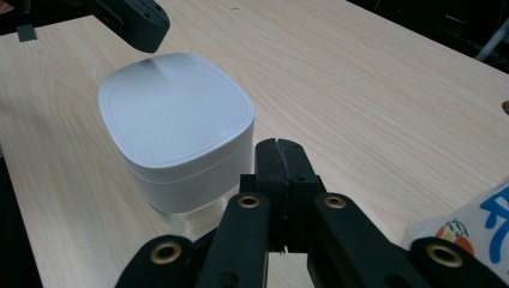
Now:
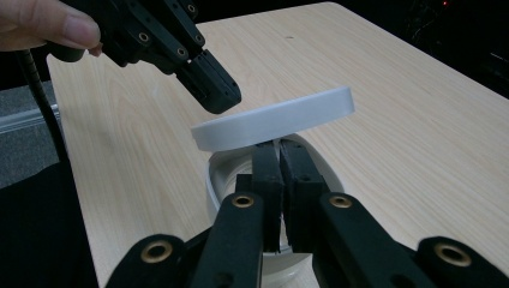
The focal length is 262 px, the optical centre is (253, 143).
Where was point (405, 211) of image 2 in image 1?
[346, 155]
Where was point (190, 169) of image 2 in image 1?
hidden
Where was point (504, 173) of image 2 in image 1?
[441, 112]
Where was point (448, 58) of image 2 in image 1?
[409, 25]
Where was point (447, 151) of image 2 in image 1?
[388, 98]
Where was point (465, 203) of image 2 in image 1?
[404, 142]
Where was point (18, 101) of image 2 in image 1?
out of view
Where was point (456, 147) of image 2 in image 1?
[398, 93]
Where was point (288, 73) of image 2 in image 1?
[233, 42]
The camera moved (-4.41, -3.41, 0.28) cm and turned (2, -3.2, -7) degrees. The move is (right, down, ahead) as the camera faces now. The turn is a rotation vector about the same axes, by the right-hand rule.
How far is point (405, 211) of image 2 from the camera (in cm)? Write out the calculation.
Same point in image 1: (346, 155)
Lens distortion: small
Corrected for the turn = (346, 155) rotated by (-2, 3.2, 7) degrees = (360, 177)
Parallax in x = 360 − 405 = -45 px
Pixels from centre = 360 − 253 = 107 px
Depth = (focal length × move right − pixels from centre × move ahead) ÷ parallax = (262 × (-4.41) − 107 × 0.28) ÷ (-45) = (-1155.42 − 29.96) ÷ (-45) = -1185.38 ÷ (-45) = 26.3 cm
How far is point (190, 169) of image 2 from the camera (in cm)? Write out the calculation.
Same point in image 1: hidden, so can't triangulate
Estimated depth ≈ 27.1 cm
